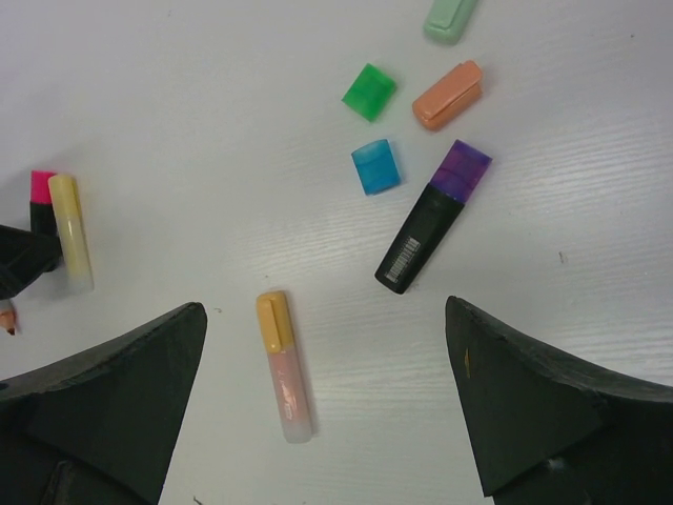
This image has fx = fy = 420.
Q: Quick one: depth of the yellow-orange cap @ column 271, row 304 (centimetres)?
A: 31.4 cm.
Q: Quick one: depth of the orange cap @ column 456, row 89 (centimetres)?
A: 25.0 cm.
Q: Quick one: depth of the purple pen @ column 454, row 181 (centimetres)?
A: 25.4 cm.
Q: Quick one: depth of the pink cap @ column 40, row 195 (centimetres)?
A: 41.1 cm.
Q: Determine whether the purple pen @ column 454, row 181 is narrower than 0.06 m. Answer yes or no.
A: Yes.
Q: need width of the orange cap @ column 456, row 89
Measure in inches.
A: 0.9 in.
